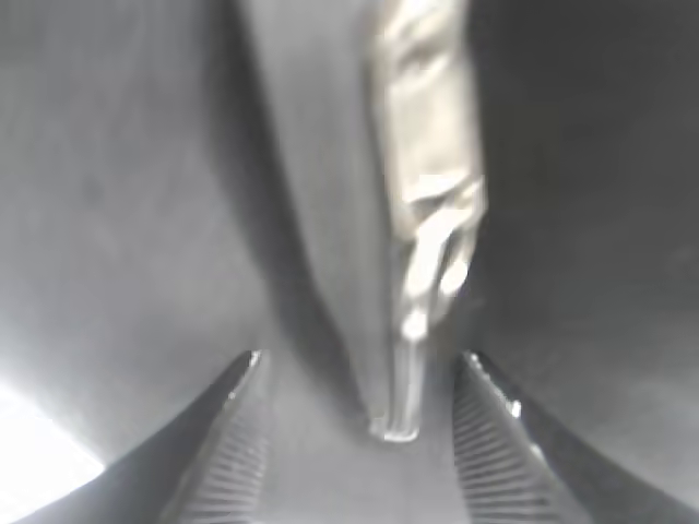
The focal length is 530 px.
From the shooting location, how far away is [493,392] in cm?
9.7

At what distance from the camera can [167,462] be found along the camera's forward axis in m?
0.075

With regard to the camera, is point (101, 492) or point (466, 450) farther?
point (466, 450)

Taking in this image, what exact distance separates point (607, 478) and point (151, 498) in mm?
59

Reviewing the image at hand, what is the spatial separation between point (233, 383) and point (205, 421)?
0.013 meters

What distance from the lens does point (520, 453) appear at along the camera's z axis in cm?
8.1

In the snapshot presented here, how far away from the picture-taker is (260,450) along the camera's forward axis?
11.0 cm

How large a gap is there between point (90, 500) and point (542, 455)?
0.061 meters

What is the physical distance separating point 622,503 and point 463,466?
0.148 feet

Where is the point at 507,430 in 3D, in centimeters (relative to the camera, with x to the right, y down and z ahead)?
(2.5, 3.0, 8.6)

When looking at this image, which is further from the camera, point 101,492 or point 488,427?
point 488,427

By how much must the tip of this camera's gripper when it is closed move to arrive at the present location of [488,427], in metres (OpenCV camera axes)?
(0.021, -0.001, -0.027)

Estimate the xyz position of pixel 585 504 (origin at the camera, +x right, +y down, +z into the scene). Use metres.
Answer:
(0.028, 0.031, 0.066)

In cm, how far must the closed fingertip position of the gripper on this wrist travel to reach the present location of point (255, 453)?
2.7

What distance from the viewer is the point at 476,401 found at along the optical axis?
0.100 m

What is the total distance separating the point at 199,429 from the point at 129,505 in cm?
2.0

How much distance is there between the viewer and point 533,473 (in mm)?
75

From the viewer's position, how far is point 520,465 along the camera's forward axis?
0.260 feet

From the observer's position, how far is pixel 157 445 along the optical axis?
0.081 meters

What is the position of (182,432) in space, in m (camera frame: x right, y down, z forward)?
(-0.026, 0.029, 0.084)

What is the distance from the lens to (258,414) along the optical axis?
107mm
